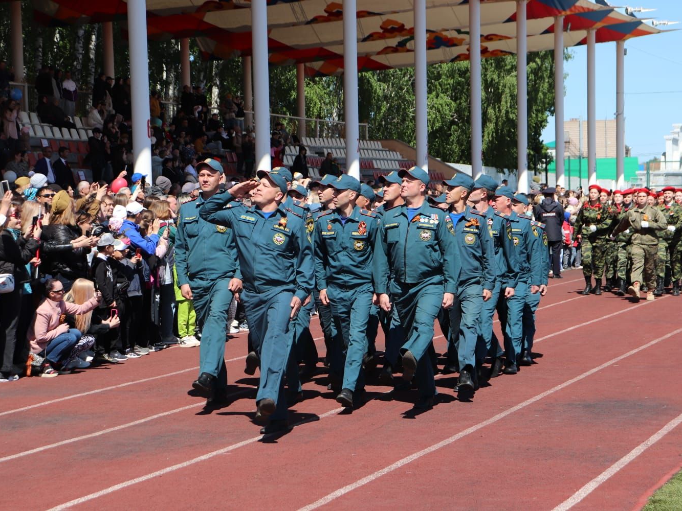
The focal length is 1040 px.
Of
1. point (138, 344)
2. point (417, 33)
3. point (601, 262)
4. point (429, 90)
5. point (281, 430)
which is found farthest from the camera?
point (429, 90)

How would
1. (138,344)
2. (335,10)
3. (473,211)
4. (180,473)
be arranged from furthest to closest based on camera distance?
(335,10) > (138,344) > (473,211) > (180,473)

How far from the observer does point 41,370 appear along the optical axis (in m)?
11.4

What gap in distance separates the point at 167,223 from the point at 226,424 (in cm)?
502

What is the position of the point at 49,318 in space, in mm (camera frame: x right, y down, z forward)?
(-3105, 667, 11098)

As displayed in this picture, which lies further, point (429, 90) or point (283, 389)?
point (429, 90)

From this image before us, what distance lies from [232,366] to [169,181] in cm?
854

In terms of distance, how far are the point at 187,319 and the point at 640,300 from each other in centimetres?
941

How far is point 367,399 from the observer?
9700mm

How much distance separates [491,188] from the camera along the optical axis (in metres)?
10.9

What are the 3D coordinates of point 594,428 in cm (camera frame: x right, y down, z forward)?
(203, 139, 828)

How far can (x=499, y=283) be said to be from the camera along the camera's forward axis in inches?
433

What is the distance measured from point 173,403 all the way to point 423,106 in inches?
869

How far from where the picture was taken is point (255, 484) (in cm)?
672

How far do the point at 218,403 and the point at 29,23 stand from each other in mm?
37217

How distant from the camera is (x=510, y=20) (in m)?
38.2

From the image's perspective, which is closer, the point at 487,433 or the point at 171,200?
the point at 487,433

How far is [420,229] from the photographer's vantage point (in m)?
9.04

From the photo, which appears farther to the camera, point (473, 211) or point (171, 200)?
point (171, 200)

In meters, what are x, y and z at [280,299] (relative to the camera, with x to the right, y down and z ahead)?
(-0.48, 0.35, 8.29)

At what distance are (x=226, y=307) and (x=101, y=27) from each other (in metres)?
34.7

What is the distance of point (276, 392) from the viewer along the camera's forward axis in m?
8.01

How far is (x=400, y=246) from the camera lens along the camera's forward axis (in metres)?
9.07
